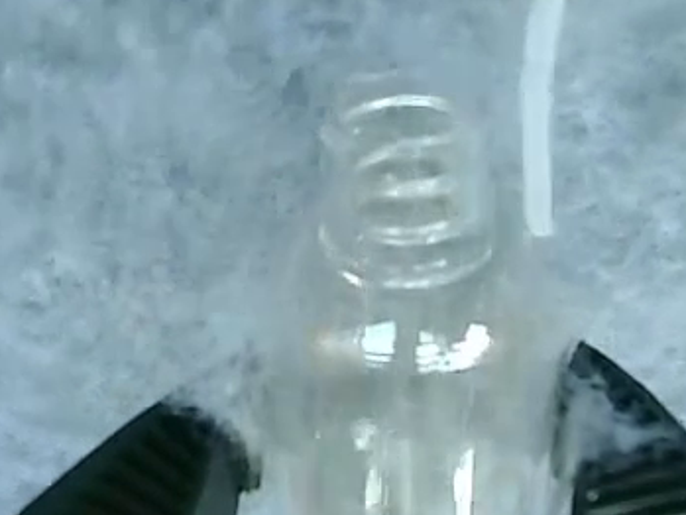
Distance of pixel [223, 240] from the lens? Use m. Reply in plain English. Somewhere near 0.123 m.
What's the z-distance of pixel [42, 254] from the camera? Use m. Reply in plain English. Pixel [42, 254] sits about 0.128 m away.
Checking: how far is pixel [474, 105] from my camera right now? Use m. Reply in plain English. 0.105 m or so.
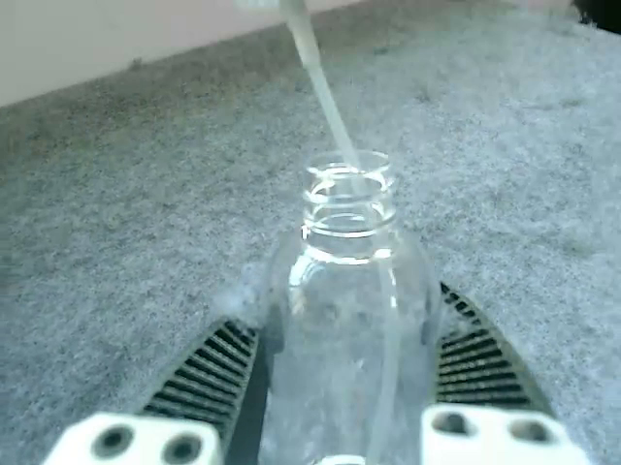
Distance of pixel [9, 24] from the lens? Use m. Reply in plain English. Somewhere near 0.347 m.
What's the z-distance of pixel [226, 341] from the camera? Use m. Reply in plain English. Pixel [226, 341] sits about 0.107 m away.
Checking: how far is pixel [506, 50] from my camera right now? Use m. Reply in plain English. 0.458 m or so.
